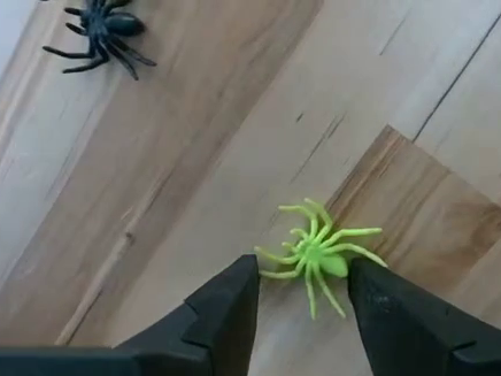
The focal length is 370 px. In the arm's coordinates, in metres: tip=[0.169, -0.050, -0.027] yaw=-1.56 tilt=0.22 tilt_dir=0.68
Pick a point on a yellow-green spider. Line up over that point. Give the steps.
Yellow-green spider: at (314, 255)
Where the gripper would land: (314, 275)
Error right in the image ~ 0.000 m
Error up in the image ~ 0.009 m
Image right, in the arm's axes = (cos(yaw), sin(yaw)) = (cos(-1.56), sin(-1.56)) = (0.011, -1.000)
Image up, in the arm's axes = (-sin(yaw), cos(yaw)) = (1.000, 0.011)
Move = error right * image right + error up * image up = 0.000 * (0.011, -1.000) + 0.009 * (1.000, 0.011) = (0.009, 0.000) m
Target = tip + move = (0.169, -0.050) + (0.009, 0.000) = (0.178, -0.050) m
Distance to move = sqrt(0.009**2 + 0.000**2) = 0.009 m
Lined up before moving (within 0.02 m)? 0.009 < 0.02, so yes
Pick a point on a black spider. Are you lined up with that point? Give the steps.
Black spider: at (100, 32)
Where the gripper would land: (314, 275)
Error right in the image ~ -0.053 m
Error up in the image ~ 0.066 m
Image right, in the arm's axes = (cos(yaw), sin(yaw)) = (cos(-1.56), sin(-1.56)) = (0.011, -1.000)
Image up, in the arm's axes = (-sin(yaw), cos(yaw)) = (1.000, 0.011)
Move = error right * image right + error up * image up = -0.053 * (0.011, -1.000) + 0.066 * (1.000, 0.011) = (0.065, 0.054) m
Target = tip + move = (0.169, -0.050) + (0.065, 0.054) = (0.234, 0.004) m
Distance to move = sqrt(0.065**2 + 0.054**2) = 0.085 m
Lined up (within 0.02 m)? 0.085 >= 0.02, so no
